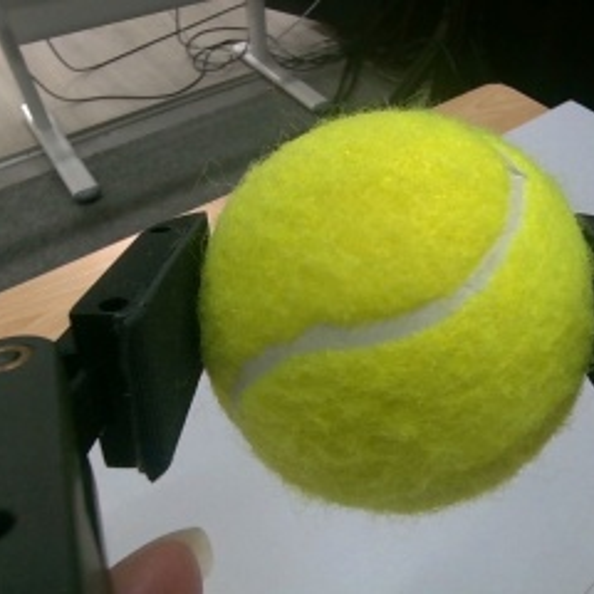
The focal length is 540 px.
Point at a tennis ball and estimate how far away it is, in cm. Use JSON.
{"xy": [399, 322], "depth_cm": 7.6}
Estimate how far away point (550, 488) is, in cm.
30.5
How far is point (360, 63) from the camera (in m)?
2.037
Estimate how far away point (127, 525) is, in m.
0.276
